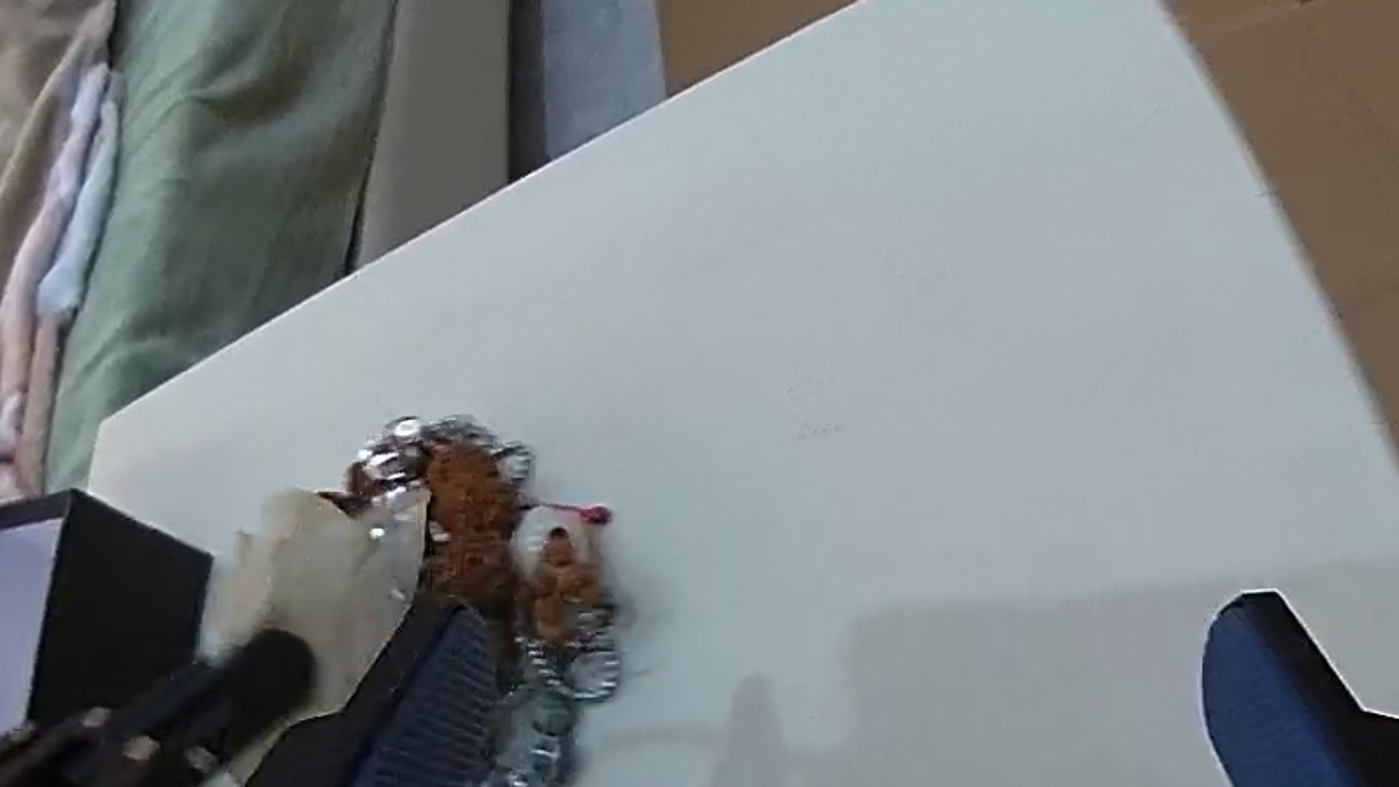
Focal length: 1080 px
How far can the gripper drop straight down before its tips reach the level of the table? About 7.5 centimeters.
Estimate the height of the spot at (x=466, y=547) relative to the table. About 2.5 centimeters.
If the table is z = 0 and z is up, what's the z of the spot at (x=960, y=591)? About 0.0 centimeters.
